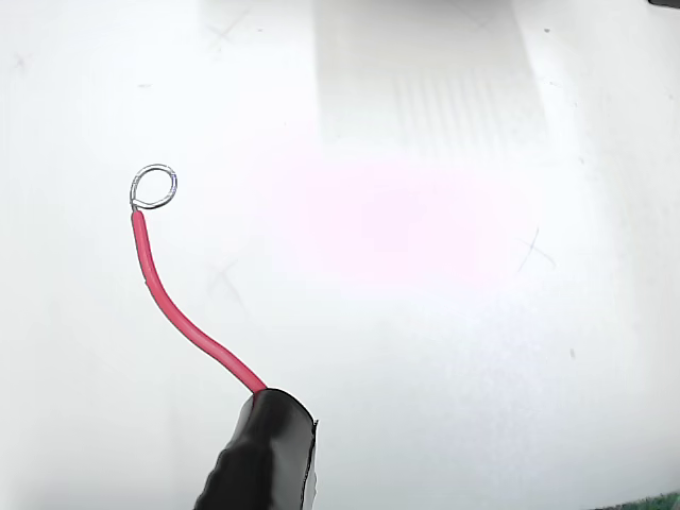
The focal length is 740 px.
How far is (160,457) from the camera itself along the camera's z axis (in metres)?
0.230

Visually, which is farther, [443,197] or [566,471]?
[443,197]

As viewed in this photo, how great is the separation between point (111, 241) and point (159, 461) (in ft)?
0.286

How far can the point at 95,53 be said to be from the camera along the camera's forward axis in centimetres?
30.6

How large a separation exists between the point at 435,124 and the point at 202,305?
4.46 inches

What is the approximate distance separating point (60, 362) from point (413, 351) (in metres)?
0.128

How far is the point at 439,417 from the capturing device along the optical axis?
0.771 ft

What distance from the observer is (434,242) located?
262mm

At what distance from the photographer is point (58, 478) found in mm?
226

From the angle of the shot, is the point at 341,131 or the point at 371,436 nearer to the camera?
the point at 371,436

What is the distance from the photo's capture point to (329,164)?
0.906 ft

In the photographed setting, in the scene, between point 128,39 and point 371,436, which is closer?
point 371,436

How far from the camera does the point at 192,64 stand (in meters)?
0.300

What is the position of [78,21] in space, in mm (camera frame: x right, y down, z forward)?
(-138, -116, 317)

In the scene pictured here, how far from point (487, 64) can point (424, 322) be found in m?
0.118

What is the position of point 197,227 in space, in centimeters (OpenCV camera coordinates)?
(-6.0, -1.1, 26.6)

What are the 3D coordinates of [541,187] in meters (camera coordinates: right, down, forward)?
(0.069, -0.027, 0.271)

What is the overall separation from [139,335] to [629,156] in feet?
0.660

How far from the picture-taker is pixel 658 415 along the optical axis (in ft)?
0.759

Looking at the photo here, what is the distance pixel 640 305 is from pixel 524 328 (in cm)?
4.6

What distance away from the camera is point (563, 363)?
0.241 meters
